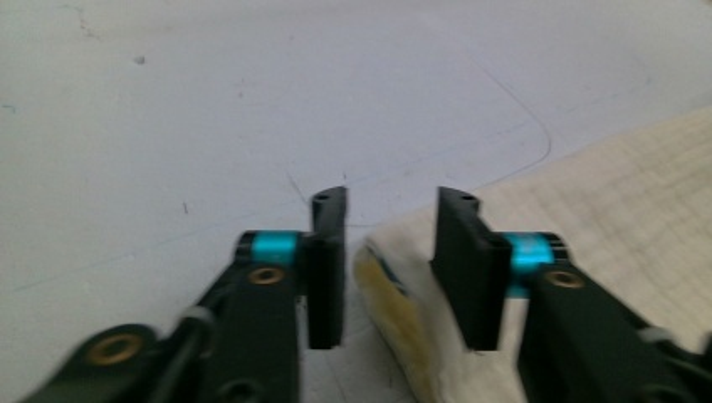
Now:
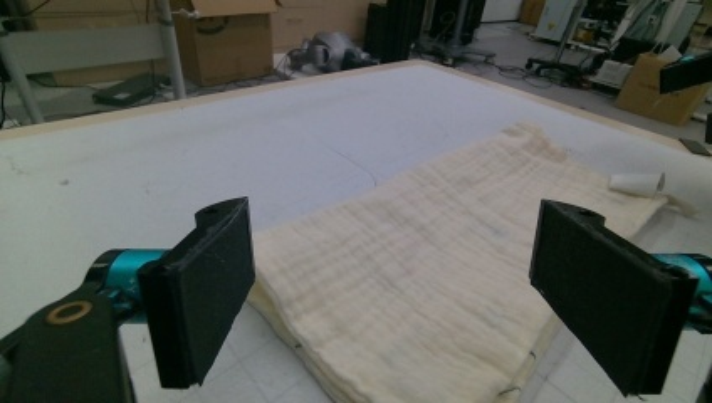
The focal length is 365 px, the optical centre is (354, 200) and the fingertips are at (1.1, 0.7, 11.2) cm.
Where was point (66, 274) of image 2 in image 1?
[132, 208]
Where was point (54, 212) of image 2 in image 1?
[125, 105]
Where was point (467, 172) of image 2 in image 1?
[708, 158]
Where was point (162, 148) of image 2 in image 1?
[262, 30]
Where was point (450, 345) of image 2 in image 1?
out of view
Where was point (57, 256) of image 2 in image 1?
[124, 176]
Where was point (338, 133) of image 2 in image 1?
[496, 49]
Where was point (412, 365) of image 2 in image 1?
out of view
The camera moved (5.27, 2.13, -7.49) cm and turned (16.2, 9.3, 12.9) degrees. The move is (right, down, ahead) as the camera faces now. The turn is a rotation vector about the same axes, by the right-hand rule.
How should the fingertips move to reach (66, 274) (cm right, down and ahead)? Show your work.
Match in image 1: (132, 208)
Lens distortion: small
Corrected for the turn = (132, 208) rotated by (-16.2, -9.3, -12.9) degrees = (42, 391)
Shift in y = 391 - 274 = 117 px
Pixels from centre = 391 - 200 = 191 px
Depth = (focal length * move down - pixels from centre * move ahead) / shift = (365 * 2.13 - 191 * (-7.49)) / 117 = (777.45 - (-1430.59)) / 117 = 2208.04 / 117 = 18.9 cm
Right of the camera ≈ -15.1 cm
Down from the camera ≈ 3.9 cm
Offset = (right, down, depth) - fingertips = (-15.1, 3.9, 18.9) - (1.1, 0.7, 11.2) = (-16.2, 3.2, 7.7) cm
If I closed now, would that point be between the fingertips? no
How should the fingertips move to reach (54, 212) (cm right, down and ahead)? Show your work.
Match in image 1: (125, 105)
Lens distortion: small
Corrected for the turn = (125, 105) rotated by (-16.2, -9.3, -12.9) degrees = (31, 271)
Shift in y = 271 - 212 = 59 px
Pixels from centre = 271 - 200 = 71 px
Depth = (focal length * move down - pixels from centre * move ahead) / shift = (365 * 2.13 - 71 * (-7.49)) / 59 = (777.45 - (-531.79)) / 59 = 1309.24 / 59 = 22.2 cm
Right of the camera ≈ -18.5 cm
Down from the camera ≈ 0.8 cm
Offset = (right, down, depth) - fingertips = (-18.5, 0.8, 22.2) - (1.1, 0.7, 11.2) = (-19.6, 0.1, 11.0) cm
If I closed now, would that point be between the fingertips? no
